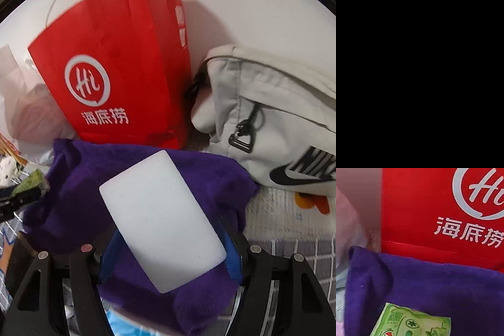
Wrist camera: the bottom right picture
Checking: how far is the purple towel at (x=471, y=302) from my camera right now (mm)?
Maybe 232 mm.

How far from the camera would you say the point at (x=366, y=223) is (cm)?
About 23 cm.

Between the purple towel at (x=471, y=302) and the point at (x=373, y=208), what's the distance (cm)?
Looks like 21 cm.

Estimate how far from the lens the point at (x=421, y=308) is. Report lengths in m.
Somewhere near 0.21 m.

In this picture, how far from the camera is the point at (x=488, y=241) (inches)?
It's 9 in away.

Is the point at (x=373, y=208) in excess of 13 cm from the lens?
Yes.

